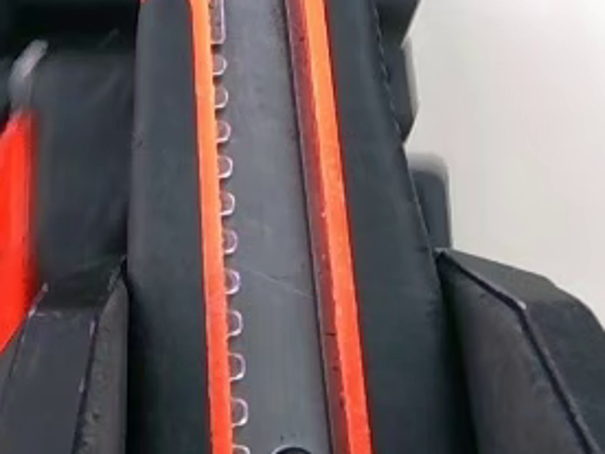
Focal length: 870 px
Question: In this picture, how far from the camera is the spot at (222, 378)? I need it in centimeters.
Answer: Its depth is about 8.4cm.

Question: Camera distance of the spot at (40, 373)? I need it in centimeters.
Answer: Close to 6.8cm.

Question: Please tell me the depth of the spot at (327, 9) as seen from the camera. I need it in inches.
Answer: About 4.3in from the camera.

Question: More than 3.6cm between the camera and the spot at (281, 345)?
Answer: Yes.

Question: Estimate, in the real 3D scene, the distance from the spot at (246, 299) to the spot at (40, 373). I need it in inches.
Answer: I'd say 1.2in.

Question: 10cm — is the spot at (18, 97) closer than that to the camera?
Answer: No.

